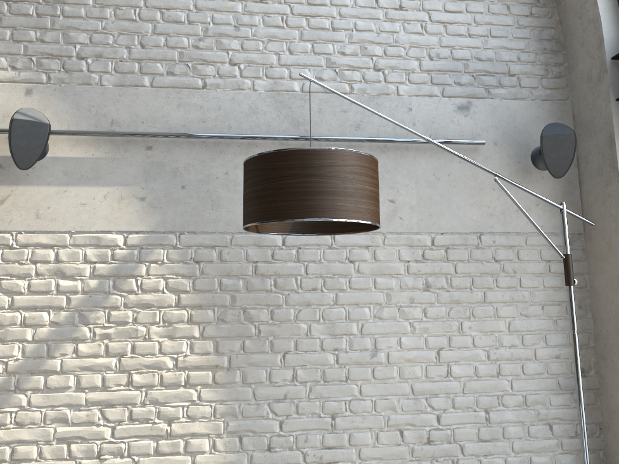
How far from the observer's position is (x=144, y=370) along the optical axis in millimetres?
2832

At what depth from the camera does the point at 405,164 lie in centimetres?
312

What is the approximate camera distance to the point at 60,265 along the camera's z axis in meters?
2.83

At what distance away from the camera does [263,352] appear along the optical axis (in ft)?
9.59

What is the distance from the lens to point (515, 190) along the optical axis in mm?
3188

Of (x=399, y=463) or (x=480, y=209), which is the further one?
(x=480, y=209)

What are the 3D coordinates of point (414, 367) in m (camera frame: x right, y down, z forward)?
(0.55, 0.71, 3.01)

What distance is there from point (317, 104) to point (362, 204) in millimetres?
1181

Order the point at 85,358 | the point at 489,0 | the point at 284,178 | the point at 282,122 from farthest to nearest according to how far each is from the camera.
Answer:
the point at 489,0, the point at 282,122, the point at 85,358, the point at 284,178

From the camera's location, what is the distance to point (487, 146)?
3.20m

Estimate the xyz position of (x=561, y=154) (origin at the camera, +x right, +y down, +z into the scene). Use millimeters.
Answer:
(1339, -411, 2967)

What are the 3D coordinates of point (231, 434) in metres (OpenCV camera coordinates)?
(-0.39, 1.00, 2.86)

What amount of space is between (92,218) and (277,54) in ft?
4.40

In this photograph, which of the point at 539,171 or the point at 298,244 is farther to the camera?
the point at 539,171

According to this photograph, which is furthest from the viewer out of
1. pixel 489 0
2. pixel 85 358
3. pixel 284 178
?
pixel 489 0

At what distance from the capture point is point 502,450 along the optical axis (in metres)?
3.02

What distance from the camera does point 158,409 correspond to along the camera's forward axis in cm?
283

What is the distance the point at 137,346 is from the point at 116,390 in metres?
0.22

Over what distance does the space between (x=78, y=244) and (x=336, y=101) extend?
5.14ft

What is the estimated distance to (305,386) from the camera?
9.61 feet

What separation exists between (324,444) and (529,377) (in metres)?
1.16

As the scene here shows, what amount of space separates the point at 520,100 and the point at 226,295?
2.02 metres
